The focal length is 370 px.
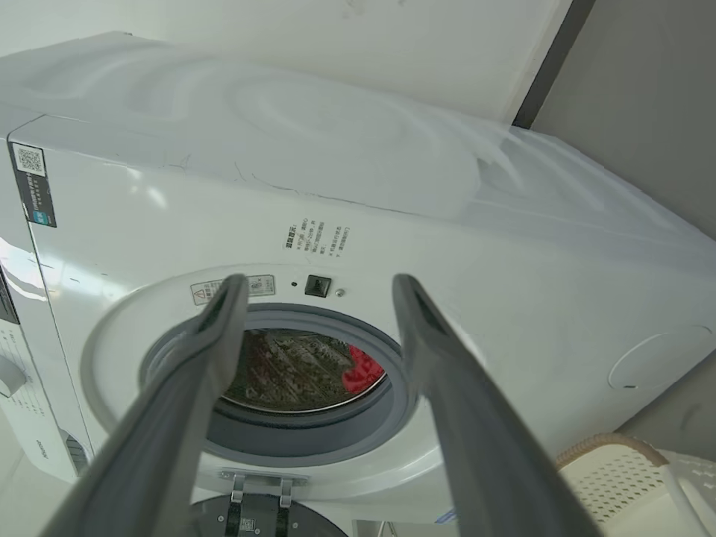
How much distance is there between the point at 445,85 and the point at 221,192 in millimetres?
708

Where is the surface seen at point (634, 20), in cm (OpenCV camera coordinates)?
(46.9, -42.1, 64.2)

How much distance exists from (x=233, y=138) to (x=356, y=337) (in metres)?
0.23

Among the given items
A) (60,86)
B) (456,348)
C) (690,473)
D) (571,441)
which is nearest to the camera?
(456,348)

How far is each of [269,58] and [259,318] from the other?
61.5 centimetres

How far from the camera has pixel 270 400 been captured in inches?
25.54

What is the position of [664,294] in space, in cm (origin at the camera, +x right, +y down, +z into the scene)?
(29.3, 2.5, 37.5)

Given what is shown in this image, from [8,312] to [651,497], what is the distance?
75.0 cm

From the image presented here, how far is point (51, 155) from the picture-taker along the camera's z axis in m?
0.23

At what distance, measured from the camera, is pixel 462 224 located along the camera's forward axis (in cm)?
30.6

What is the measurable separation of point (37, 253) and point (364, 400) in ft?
1.59

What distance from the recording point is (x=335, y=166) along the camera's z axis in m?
0.33

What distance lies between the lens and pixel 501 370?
418 millimetres

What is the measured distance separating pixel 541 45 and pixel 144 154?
0.83 meters

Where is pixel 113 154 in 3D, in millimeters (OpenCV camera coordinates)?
(-174, -81, 240)

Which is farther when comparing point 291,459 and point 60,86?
point 291,459

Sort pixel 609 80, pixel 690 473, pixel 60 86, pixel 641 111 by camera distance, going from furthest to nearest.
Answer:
pixel 609 80 > pixel 641 111 > pixel 690 473 > pixel 60 86

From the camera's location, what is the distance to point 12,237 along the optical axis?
267 mm

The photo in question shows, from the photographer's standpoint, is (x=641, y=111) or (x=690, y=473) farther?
(x=641, y=111)

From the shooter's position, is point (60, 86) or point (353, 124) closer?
point (60, 86)

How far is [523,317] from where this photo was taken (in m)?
0.37

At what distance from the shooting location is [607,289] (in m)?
0.36

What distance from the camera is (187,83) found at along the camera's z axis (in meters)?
0.42
